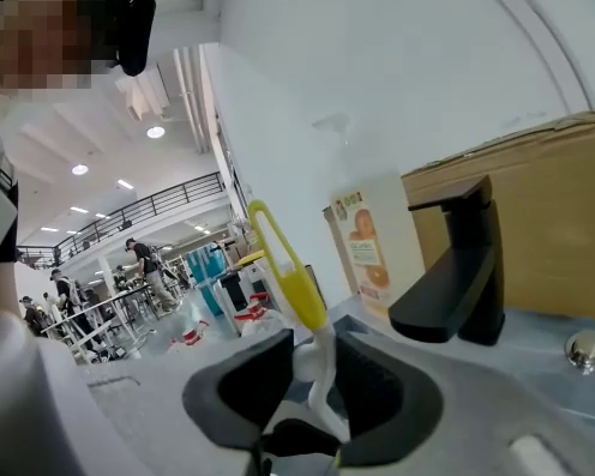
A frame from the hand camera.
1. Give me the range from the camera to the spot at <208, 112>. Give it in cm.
387.2
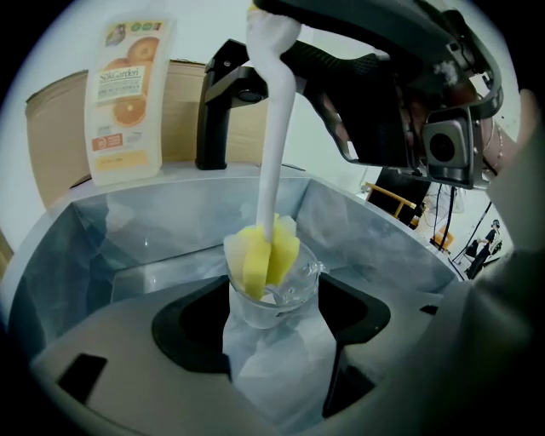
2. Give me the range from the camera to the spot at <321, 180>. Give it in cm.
28.3
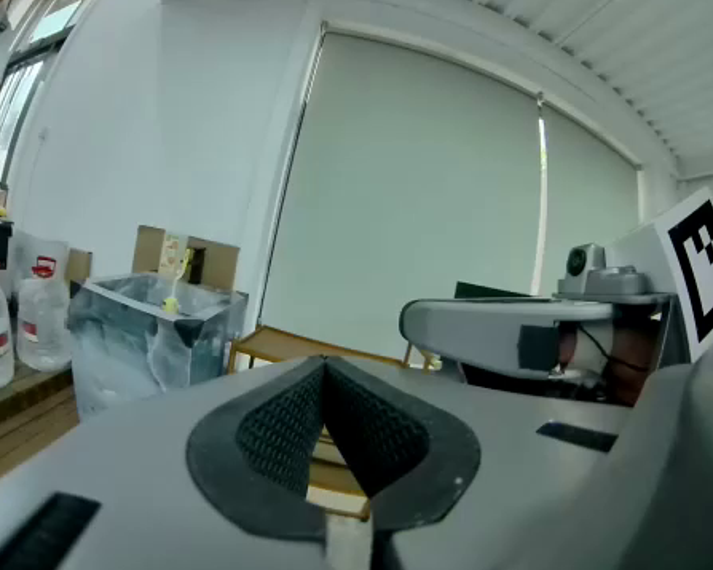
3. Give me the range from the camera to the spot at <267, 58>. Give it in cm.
91.7
